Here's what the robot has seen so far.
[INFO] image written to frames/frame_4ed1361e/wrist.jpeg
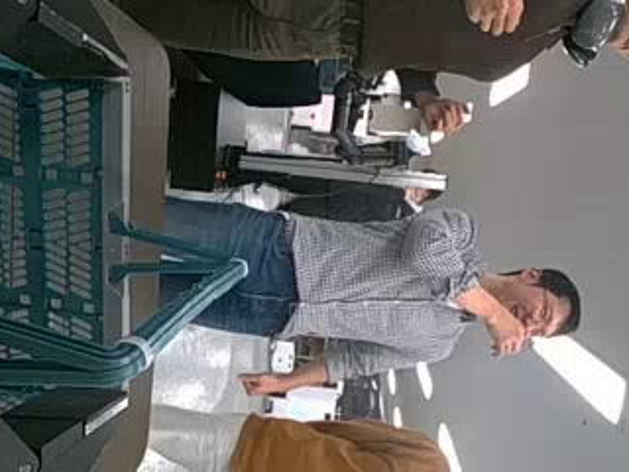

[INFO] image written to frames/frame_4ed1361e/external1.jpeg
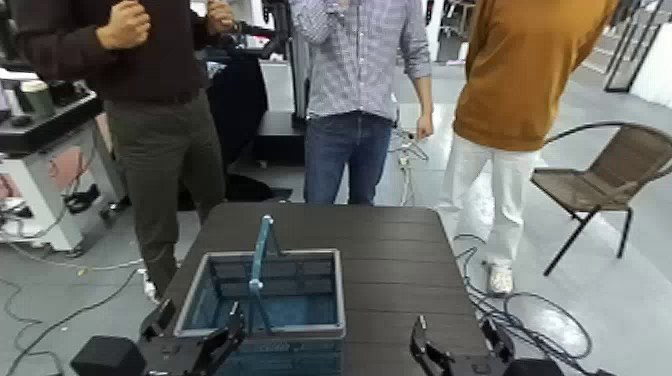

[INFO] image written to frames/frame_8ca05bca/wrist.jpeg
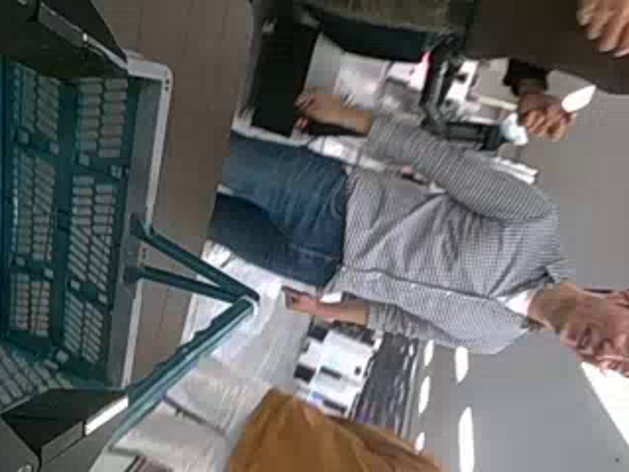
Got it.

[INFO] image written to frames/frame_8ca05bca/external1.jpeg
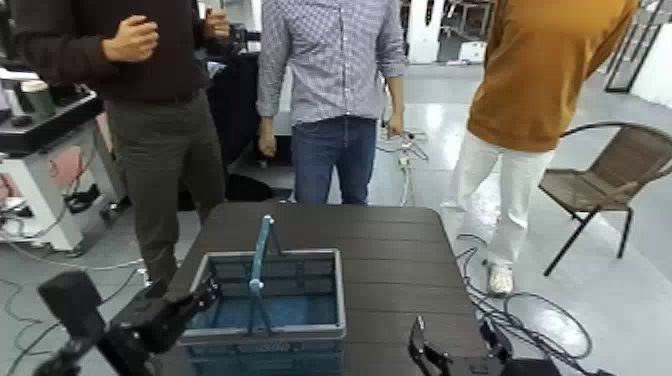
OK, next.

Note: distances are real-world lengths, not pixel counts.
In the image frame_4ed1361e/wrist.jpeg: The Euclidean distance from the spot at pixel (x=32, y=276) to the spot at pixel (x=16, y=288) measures 2.1 centimetres.
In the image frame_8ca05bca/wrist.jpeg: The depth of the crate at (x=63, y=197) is 37.1 centimetres.
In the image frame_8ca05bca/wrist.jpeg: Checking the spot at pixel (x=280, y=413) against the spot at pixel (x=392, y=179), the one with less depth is the spot at pixel (x=392, y=179).
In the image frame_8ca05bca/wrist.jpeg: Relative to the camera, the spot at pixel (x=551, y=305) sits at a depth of 96.8 centimetres.
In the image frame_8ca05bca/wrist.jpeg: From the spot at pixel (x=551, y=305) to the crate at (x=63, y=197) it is 99.2 centimetres.
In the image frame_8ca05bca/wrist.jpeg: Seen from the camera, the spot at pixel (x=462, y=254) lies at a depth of 98.3 centimetres.
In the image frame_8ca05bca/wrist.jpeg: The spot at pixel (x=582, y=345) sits 90.9 centimetres from the camera.
